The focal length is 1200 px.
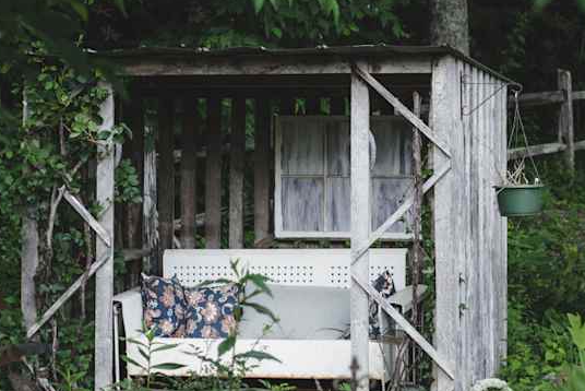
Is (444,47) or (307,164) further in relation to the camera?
(307,164)

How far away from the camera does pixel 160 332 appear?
8.25 metres

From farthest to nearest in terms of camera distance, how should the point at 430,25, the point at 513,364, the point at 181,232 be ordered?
the point at 430,25
the point at 181,232
the point at 513,364

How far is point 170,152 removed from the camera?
9492 millimetres

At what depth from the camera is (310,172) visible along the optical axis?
31.5 feet

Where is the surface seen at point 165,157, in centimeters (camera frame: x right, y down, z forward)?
(-100, -30, 948)

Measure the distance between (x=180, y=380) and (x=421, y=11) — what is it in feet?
35.3

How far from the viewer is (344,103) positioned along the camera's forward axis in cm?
1044

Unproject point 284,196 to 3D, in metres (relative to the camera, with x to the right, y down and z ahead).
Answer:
(-0.06, 0.00, 9.63)

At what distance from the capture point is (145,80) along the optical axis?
28.9 ft

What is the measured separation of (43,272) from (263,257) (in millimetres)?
2141

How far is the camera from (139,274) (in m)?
9.38

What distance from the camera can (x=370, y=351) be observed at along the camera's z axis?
25.1 ft

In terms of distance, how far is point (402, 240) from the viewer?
949cm

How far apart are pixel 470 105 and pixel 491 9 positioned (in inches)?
359

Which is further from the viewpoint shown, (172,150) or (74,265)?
(172,150)

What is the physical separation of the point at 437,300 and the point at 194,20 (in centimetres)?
433

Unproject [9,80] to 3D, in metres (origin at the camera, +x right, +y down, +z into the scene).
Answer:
(-2.33, -0.95, 9.94)

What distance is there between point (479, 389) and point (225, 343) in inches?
116

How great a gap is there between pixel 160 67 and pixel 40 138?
897 mm

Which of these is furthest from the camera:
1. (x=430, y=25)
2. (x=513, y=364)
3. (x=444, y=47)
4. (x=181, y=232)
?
(x=430, y=25)

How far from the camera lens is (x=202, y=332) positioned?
825 centimetres
